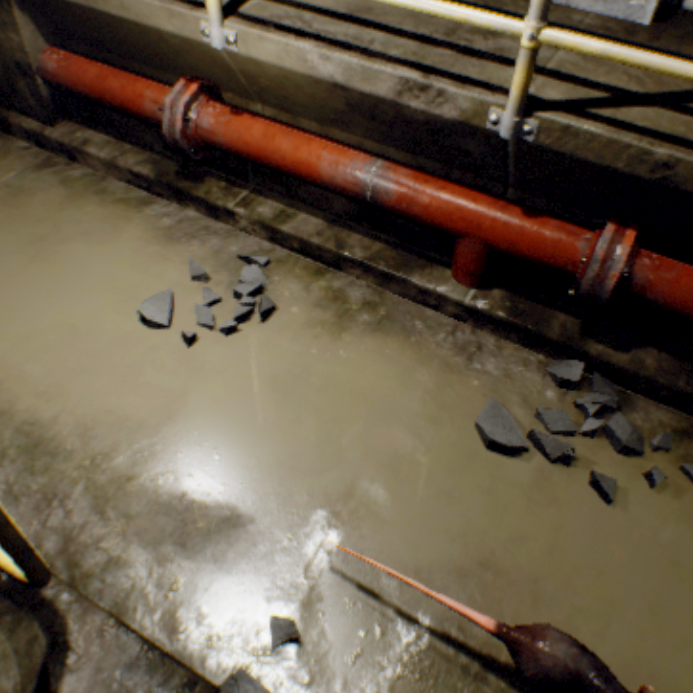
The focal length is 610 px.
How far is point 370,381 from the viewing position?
97.2 inches

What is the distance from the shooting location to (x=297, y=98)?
259 centimetres

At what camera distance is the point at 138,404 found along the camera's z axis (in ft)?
7.79

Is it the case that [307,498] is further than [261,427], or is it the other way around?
[261,427]

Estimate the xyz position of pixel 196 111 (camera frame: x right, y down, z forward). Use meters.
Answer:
(-0.69, -1.10, 2.81)

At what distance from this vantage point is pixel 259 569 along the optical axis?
198 cm

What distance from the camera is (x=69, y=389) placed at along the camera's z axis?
2.41 metres

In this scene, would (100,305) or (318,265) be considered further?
(318,265)

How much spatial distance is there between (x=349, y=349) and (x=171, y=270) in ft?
3.10

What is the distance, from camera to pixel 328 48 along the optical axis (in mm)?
2242

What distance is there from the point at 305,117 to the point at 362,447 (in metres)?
1.52

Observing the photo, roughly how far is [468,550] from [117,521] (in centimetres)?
114

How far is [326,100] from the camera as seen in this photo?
2.48 m

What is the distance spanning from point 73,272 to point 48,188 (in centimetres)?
72

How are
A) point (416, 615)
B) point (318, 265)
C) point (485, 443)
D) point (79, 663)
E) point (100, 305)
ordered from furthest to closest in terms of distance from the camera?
point (318, 265), point (100, 305), point (485, 443), point (416, 615), point (79, 663)

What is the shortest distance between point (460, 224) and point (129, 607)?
176cm

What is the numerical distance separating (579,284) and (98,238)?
87.6 inches

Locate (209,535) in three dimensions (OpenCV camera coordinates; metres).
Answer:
(-0.44, 0.60, 2.05)

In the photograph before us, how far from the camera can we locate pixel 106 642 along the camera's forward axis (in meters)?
1.73

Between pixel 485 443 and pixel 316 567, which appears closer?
pixel 316 567

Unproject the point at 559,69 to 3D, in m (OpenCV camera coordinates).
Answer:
(0.81, -1.05, 2.20)

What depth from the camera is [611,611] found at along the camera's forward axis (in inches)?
75.4

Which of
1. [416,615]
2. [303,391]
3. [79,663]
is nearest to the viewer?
[79,663]
